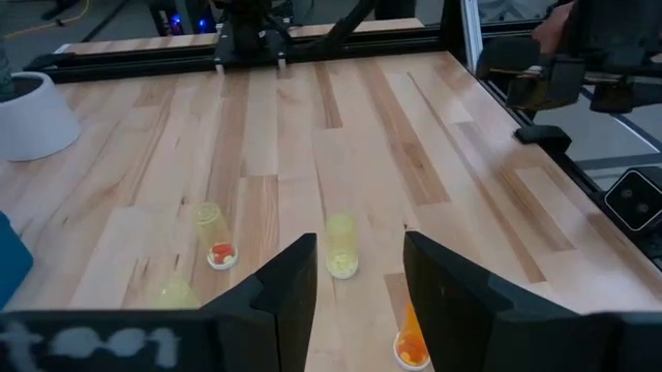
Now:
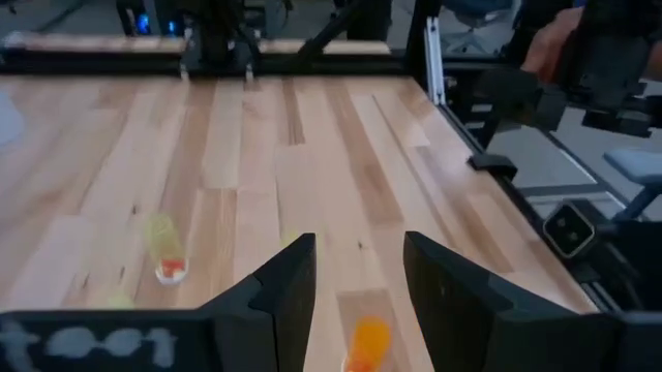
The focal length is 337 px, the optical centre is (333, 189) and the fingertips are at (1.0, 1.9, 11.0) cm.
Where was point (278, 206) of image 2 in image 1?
[320, 189]
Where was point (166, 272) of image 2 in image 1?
[216, 258]
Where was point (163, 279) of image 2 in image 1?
[215, 265]
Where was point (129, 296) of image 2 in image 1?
[185, 281]
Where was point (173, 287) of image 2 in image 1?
[225, 272]
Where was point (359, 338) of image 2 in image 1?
[411, 319]
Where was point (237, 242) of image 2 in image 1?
[281, 226]
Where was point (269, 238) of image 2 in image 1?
[312, 221]
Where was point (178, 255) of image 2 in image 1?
[227, 242]
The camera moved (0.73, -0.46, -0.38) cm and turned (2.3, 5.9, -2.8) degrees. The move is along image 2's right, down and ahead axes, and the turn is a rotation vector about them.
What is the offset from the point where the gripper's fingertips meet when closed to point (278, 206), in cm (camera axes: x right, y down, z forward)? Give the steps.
Same point in image 1: (320, 189)
Lens distortion: small
With the camera's turn undone = (320, 189) rotated by (-2.3, -5.9, 2.8) degrees = (285, 201)
Disparity in x = 285 - 278 = 7 px, too small to triangulate
Estimated depth: about 36.1 cm
Right of the camera = (x - centre x) * depth / focal length = (278 - 333) * 36.1 / 337 = -5.9 cm
Down from the camera = (y - centre y) * depth / focal length = (206 - 189) * 36.1 / 337 = 1.8 cm
Offset = (right, down, depth) - fingertips = (-5.9, 1.8, 36.1) - (1.0, 1.9, 11.0) = (-6.9, -0.1, 25.1) cm
Between the fingers? no
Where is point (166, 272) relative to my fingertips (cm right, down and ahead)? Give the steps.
Same point in image 1: (216, 258)
Lens distortion: small
With the camera's turn undone = (216, 258) rotated by (-2.3, -5.9, 2.8) degrees = (170, 269)
Disparity in x = 170 - 166 = 4 px, too small to triangulate
Estimated depth: about 28.3 cm
Right of the camera: about -14.2 cm
Down from the camera: about 7.1 cm
Offset = (right, down, depth) - fingertips = (-14.2, 7.1, 28.3) - (1.0, 1.9, 11.0) = (-15.2, 5.2, 17.3) cm
Between the fingers? no
